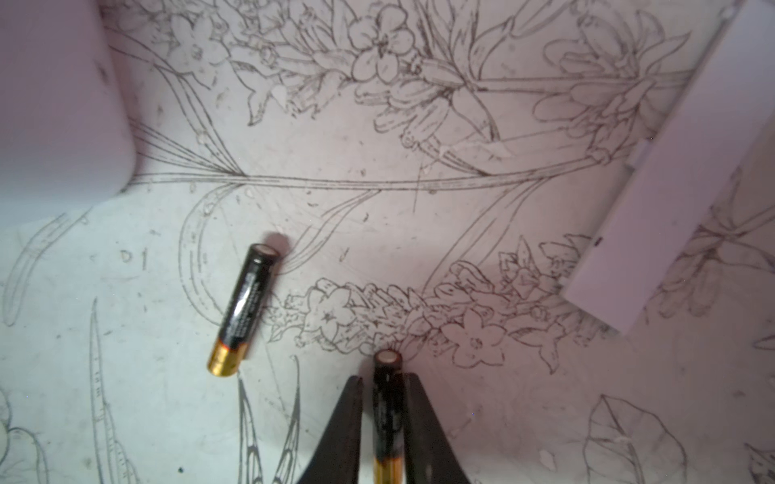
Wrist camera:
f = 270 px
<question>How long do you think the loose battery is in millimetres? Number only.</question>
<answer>45</answer>
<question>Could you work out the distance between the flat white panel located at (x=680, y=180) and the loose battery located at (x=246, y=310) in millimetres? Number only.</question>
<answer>142</answer>
